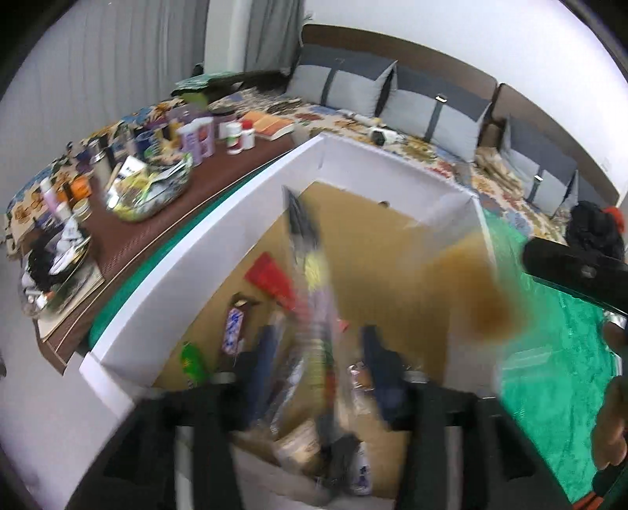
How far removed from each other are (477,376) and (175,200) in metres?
0.61

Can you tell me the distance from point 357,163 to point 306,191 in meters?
0.10

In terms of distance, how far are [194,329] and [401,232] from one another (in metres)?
0.34

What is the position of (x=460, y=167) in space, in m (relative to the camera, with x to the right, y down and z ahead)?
(0.664, -0.475, 0.902)

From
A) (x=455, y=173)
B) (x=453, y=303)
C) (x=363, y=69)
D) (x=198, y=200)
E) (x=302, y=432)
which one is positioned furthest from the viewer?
(x=363, y=69)

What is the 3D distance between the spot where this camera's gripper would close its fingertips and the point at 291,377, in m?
0.12

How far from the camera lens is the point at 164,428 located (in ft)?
0.20

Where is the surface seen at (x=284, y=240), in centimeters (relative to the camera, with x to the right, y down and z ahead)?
(-4.4, -4.1, 33.3)

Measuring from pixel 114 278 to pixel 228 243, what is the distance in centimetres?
29.1

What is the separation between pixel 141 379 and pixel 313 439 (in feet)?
0.56

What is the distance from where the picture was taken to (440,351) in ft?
0.85

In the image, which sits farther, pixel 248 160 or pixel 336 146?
pixel 248 160

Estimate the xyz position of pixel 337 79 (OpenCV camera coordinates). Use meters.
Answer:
(0.115, -1.035, 1.006)

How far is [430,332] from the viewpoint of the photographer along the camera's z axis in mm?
275

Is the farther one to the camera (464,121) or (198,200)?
(464,121)

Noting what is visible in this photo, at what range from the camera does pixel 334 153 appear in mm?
396

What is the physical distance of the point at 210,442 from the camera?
0.166ft

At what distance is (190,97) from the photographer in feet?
3.09

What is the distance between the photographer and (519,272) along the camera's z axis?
38.8 centimetres

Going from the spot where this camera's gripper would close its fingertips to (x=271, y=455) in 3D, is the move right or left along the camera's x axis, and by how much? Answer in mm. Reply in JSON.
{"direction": "left", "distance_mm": 40}

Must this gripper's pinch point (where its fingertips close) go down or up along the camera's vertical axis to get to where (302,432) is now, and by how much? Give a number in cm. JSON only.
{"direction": "down", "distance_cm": 11.0}

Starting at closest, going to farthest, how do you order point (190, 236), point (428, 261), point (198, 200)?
point (190, 236) < point (428, 261) < point (198, 200)

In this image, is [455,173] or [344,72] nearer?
[455,173]

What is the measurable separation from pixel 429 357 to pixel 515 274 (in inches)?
12.56

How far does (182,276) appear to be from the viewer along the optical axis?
197mm

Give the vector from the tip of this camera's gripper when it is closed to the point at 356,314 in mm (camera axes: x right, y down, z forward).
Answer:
(48, 17, 148)

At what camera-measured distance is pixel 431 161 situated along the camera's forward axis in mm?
850
